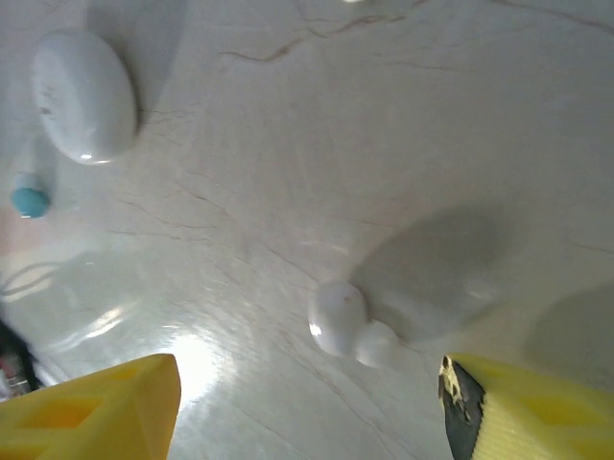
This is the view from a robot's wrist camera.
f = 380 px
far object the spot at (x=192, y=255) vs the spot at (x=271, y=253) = The spot at (x=192, y=255).
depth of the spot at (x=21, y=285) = 12.1 in.
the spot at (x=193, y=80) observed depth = 4.8 in.
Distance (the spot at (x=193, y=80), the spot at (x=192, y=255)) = 2.6 in.
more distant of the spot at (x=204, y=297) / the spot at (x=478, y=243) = The spot at (x=204, y=297).
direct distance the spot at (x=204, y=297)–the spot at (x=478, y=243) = 4.3 in.
